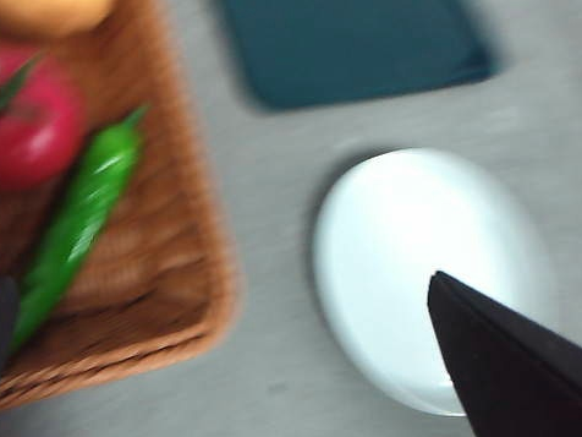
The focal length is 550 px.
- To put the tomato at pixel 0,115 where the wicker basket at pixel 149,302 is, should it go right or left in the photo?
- right
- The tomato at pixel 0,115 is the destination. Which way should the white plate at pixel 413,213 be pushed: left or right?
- left
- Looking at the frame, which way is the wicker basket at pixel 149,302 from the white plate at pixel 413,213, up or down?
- down
